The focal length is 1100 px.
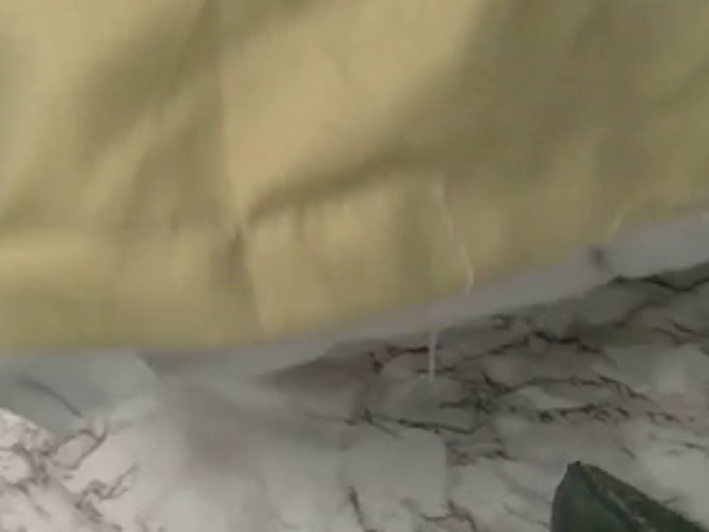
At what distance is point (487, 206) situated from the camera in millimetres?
194

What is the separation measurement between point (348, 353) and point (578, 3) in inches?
9.71

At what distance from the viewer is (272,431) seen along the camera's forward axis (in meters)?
0.421

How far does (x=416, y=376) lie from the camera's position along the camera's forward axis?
395mm

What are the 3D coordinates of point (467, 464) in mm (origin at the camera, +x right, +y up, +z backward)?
(38, -68, -374)

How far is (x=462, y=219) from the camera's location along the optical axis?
0.194m

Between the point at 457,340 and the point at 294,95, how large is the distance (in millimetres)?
216

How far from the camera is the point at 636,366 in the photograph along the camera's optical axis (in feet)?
1.163

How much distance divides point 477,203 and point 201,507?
0.884 feet

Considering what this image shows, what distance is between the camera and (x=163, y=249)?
0.193 m

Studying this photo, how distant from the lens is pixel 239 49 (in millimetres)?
189

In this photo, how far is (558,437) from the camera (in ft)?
1.184

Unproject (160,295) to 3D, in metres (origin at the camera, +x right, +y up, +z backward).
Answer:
(-0.035, -0.005, -0.194)

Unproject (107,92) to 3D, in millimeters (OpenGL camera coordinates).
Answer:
(-43, 30, -190)

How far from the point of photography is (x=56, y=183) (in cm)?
19.3
